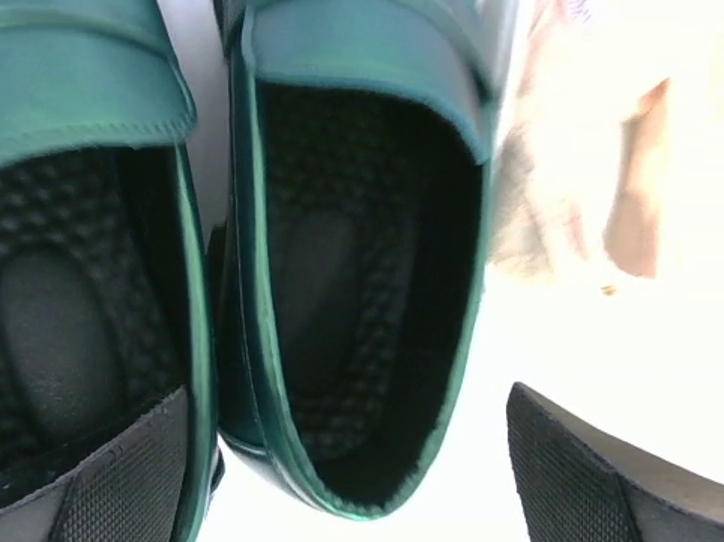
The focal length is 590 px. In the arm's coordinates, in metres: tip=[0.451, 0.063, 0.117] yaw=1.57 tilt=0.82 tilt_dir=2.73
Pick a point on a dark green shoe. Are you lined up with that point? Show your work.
Dark green shoe: pixel (364, 59)
Where the gripper would land if it went straight down: (270, 350)
Error right in the image ≈ 0.007 m
Error up in the image ≈ 0.083 m
Image right, in the arm's axes = (cos(yaw), sin(yaw)) = (cos(1.57), sin(1.57)) = (0.001, 1.000)
Image up, in the arm's axes = (-sin(yaw), cos(yaw)) = (-1.000, 0.001)
Move = error right * image right + error up * image up = 0.007 * (0.001, 1.000) + 0.083 * (-1.000, 0.001) = (-0.083, 0.007) m
New position = tip + move = (0.451, 0.063) + (-0.083, 0.007) = (0.368, 0.070) m
Distance to move = sqrt((-0.083)^2 + 0.007^2) = 0.083 m
Lined up (within 0.02 m)? 0.083 >= 0.02, so no
